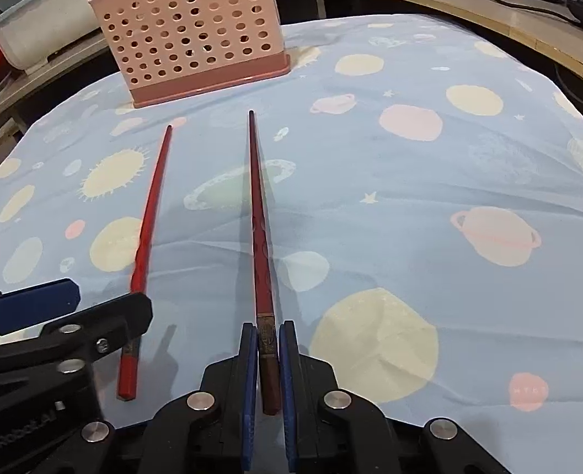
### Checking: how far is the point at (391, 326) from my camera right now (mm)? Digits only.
136

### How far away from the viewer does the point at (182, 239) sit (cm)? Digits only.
19.1

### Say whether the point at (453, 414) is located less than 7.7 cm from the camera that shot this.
No.

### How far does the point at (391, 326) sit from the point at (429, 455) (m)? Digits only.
0.078

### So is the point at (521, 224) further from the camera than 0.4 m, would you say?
No.

